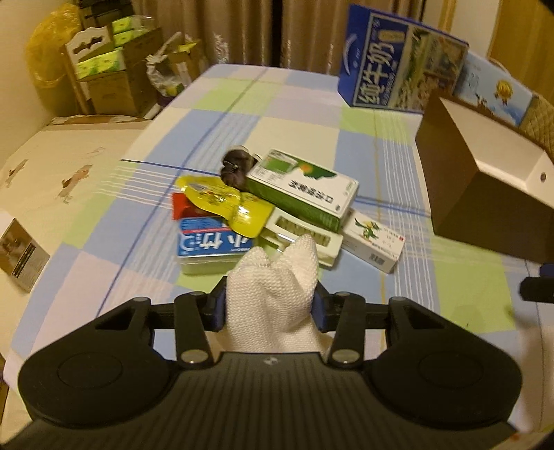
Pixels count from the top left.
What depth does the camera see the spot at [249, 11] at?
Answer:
~1.102 m
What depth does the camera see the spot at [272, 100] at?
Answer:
~0.499 m
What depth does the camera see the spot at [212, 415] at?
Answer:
~0.041 m
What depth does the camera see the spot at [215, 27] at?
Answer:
~1.241 m
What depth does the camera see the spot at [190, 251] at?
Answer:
~0.243 m
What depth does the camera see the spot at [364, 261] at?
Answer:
~0.279 m
